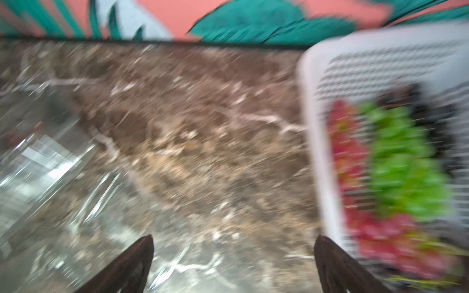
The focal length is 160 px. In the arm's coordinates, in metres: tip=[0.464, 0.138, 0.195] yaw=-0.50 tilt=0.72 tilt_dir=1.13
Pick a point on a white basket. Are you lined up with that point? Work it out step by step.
White basket: at (352, 66)
Going straight down, the gripper lands at: (238, 213)
Offset right in the picture ≈ 0.156 m
Offset up in the picture ≈ 0.184 m
Picture right, in the arm's axes = (cos(yaw), sin(yaw)) = (cos(-0.50), sin(-0.50)) = (0.878, -0.479)
Picture up, in the arm's axes = (-sin(yaw), cos(yaw)) = (0.479, 0.878)
Move = offset right * picture right + offset up * picture up = 0.156 * (0.878, -0.479) + 0.184 * (0.479, 0.878) = (0.225, 0.087) m
New position = tip + move = (0.464, 0.138) + (0.225, 0.087) = (0.689, 0.225) m
Length of the move = sqrt(0.225^2 + 0.087^2) = 0.241 m
Lined up (within 0.02 m)? 0.241 >= 0.02, so no
